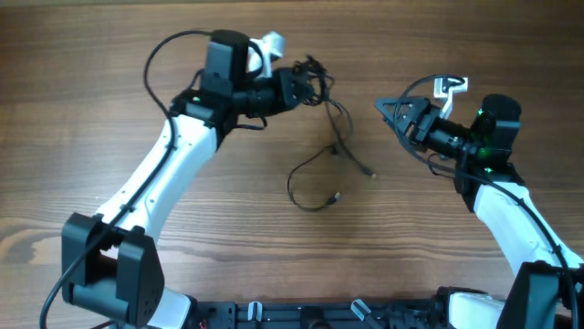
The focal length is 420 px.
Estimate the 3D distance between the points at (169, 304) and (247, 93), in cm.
33.6
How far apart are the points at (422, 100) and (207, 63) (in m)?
0.342
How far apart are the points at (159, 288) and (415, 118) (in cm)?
45.6
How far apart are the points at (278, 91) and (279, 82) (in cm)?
1.5
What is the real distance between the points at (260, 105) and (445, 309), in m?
0.452
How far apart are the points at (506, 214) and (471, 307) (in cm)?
16.4
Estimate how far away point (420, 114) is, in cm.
67.0
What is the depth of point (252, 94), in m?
0.651
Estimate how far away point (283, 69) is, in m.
0.662
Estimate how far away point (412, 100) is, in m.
0.683
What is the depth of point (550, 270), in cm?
42.9
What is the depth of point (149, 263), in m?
0.428
